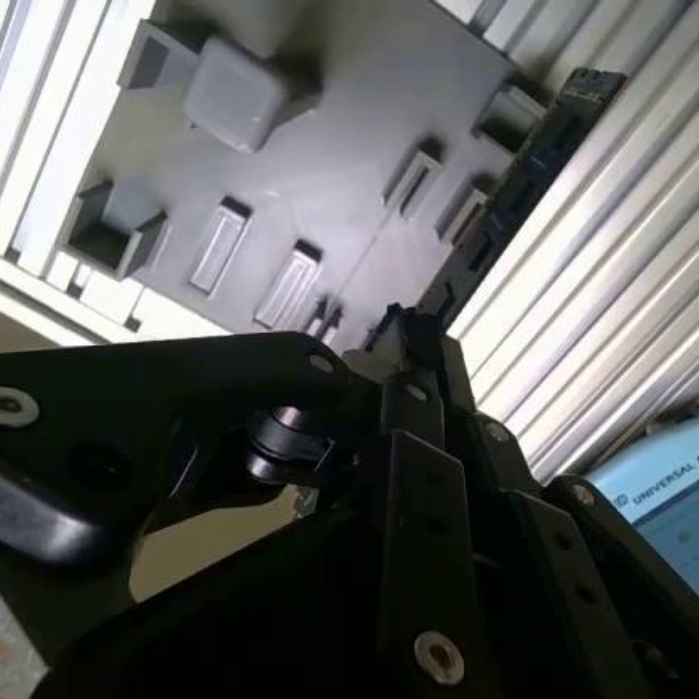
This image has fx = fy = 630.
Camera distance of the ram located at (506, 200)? 155mm
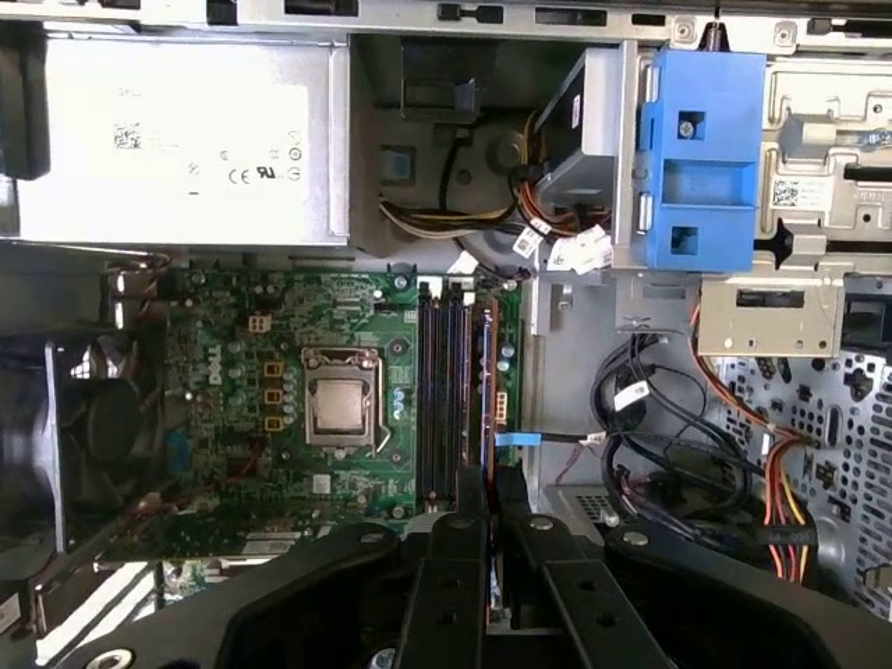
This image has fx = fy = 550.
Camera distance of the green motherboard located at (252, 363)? 367mm
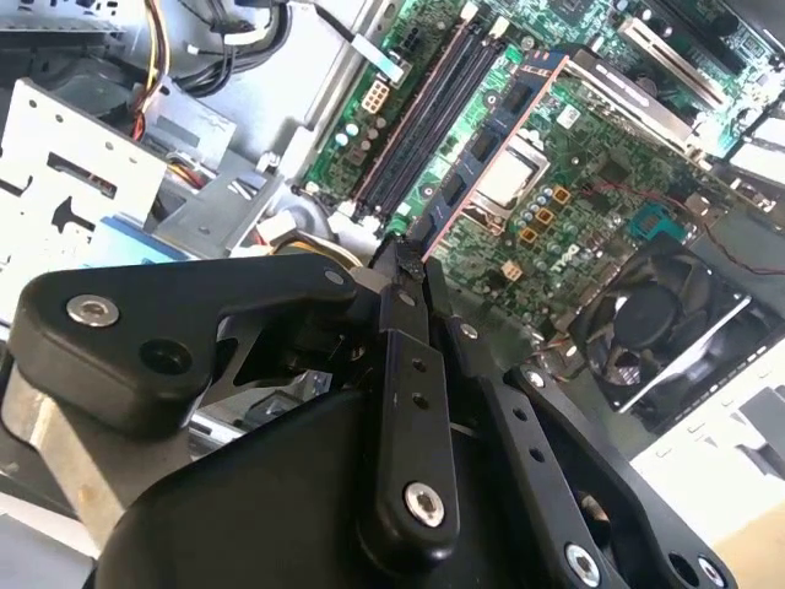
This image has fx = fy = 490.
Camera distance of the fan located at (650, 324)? 289mm
